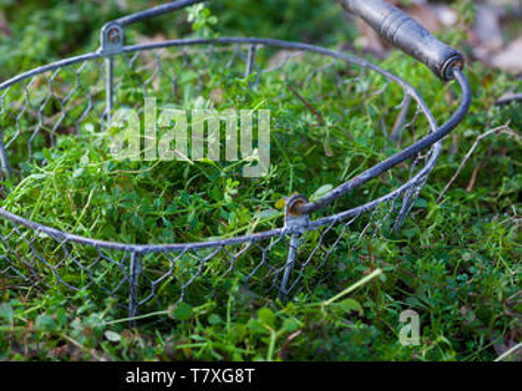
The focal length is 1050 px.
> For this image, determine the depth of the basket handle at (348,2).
The basket handle at (348,2) sits about 0.636m away.
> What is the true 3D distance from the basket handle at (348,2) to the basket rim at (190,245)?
I'd say 0.214m.
